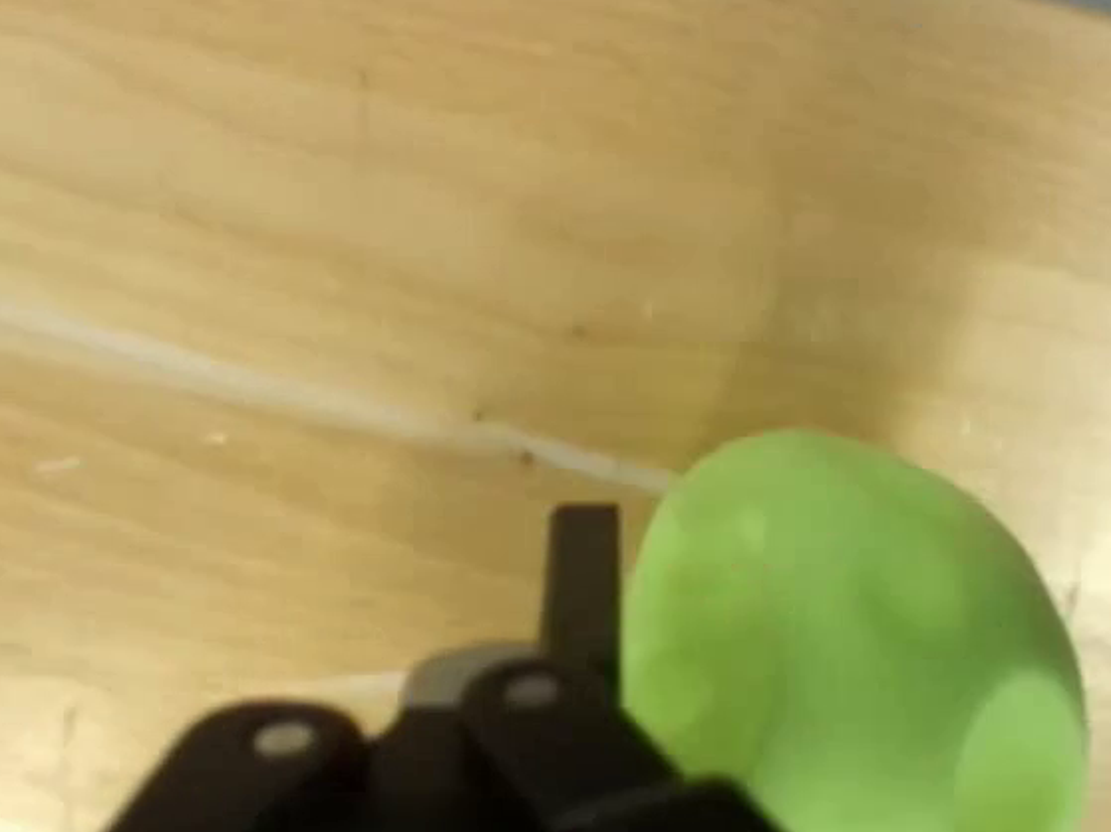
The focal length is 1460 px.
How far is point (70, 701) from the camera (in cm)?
21.0
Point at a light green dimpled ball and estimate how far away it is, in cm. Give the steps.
Pixel: (849, 650)
Edge pixels: (662, 503), (1074, 830)
Apparent size = √((1074 − 662)² + (830 − 503)²) = 526 px
True size ≈ 5.8 cm
Distance from the camera = focal length × true size ÷ apparent size = 1460 × 5.8 ÷ 526 = 16.1 cm
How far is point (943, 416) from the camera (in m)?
0.197
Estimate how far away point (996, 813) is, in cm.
15.0
